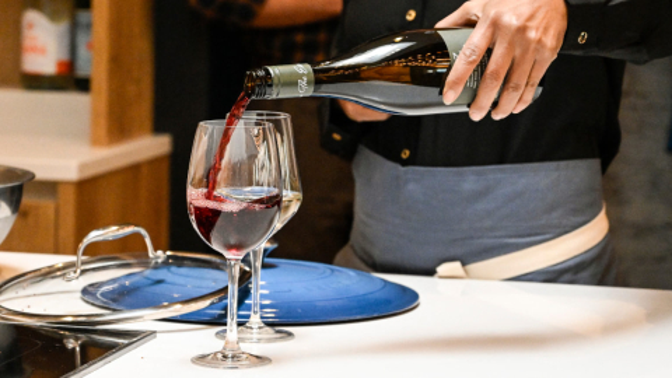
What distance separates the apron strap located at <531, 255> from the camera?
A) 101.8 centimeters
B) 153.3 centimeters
B)
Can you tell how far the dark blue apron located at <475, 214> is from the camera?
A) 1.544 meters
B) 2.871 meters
A)
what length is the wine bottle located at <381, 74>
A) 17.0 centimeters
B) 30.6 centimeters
B)
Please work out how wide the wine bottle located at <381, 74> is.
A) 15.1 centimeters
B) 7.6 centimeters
B)
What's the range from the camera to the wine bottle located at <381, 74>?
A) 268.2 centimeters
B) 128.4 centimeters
B)
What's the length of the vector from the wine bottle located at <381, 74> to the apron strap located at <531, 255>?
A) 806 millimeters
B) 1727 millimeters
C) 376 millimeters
C)
